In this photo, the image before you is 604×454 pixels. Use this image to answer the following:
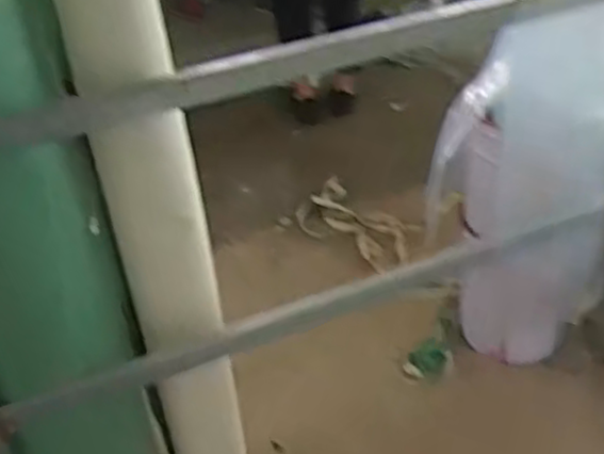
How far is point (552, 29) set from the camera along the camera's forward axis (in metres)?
1.586

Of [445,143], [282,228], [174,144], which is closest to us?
[174,144]

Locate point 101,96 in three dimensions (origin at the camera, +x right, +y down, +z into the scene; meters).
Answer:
(-0.320, -0.209, 1.319)

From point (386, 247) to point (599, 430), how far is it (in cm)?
93.5

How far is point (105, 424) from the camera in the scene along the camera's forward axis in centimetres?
158.7

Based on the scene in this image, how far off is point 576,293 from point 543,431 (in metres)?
0.359

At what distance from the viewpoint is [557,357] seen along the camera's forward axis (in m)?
2.118

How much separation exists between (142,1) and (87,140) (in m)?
0.235

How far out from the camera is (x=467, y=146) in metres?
1.917

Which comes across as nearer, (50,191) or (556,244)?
(50,191)

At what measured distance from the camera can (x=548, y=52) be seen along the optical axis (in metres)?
1.623

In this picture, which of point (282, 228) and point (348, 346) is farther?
point (282, 228)

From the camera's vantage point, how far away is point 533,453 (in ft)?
6.567

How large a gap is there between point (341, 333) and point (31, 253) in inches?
35.94

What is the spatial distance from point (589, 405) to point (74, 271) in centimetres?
136.7

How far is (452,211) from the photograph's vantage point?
2.032 m

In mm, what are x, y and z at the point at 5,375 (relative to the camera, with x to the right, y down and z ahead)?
(-488, 246, 1353)

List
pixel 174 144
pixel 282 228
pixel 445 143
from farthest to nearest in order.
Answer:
pixel 282 228
pixel 445 143
pixel 174 144

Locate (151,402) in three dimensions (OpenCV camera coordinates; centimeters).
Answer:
(-30.7, 36.0, 166.8)

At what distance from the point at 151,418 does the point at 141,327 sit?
0.225m

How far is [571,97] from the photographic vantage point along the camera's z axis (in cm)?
169.8

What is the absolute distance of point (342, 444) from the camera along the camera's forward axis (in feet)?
6.621
